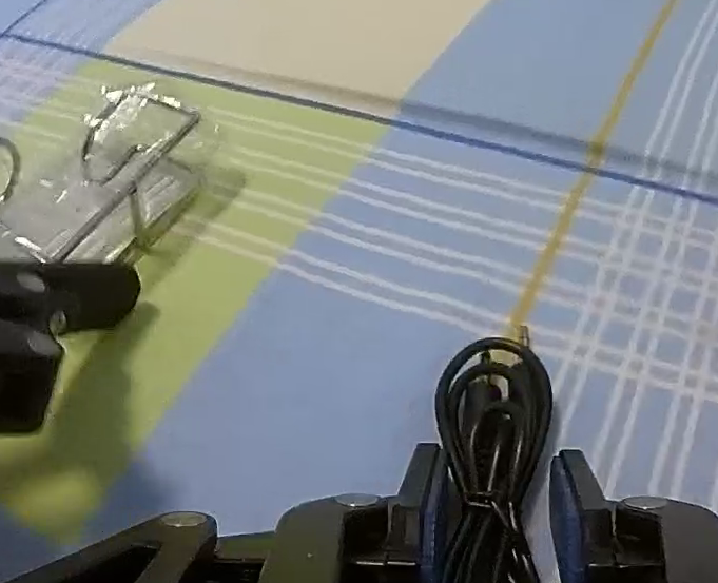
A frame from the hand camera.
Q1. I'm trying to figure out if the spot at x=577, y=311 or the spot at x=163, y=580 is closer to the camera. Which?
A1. That would be the spot at x=163, y=580.

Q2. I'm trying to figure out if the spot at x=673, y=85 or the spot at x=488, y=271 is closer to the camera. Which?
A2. That would be the spot at x=488, y=271.

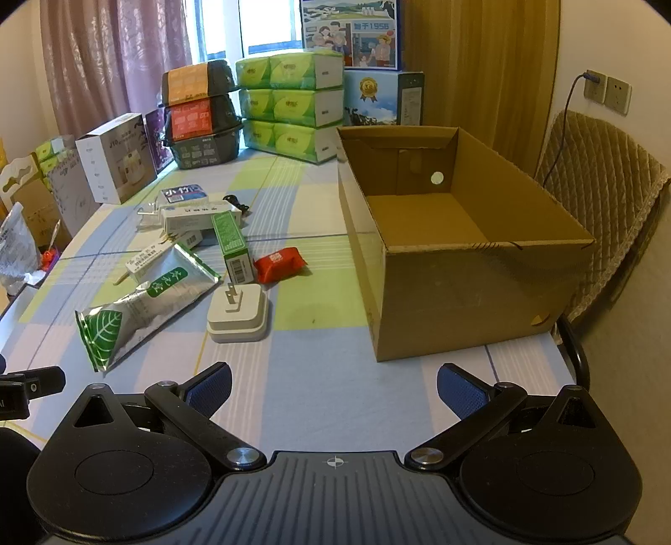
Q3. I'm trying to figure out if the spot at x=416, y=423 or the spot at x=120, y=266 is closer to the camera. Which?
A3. That would be the spot at x=416, y=423.

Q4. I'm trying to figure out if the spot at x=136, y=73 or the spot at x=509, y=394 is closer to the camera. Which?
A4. That would be the spot at x=509, y=394.

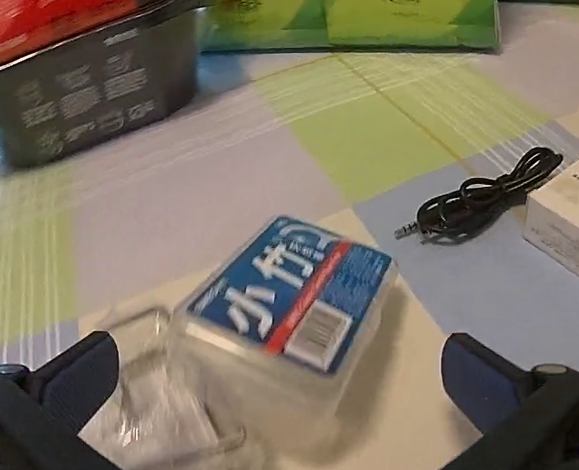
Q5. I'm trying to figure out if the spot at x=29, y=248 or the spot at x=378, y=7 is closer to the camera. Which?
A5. That would be the spot at x=29, y=248.

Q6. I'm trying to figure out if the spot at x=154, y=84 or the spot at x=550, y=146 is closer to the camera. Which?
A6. That would be the spot at x=550, y=146.

